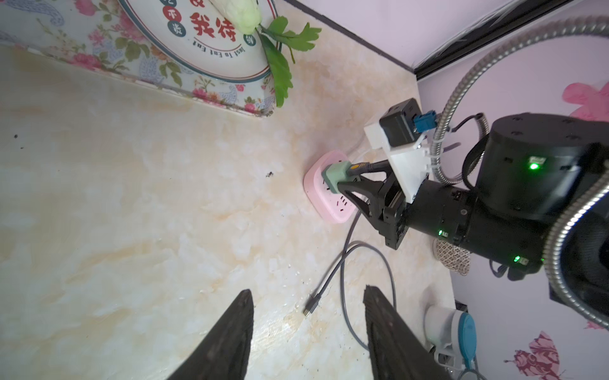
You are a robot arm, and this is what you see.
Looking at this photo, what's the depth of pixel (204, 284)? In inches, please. ~9.3 in
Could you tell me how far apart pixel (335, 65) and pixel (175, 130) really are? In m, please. ~0.332 m
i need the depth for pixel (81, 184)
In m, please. ~0.187 m
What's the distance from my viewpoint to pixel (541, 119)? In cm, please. ~16.8 cm
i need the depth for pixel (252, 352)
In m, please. ~0.258 m
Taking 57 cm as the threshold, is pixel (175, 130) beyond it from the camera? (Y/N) N
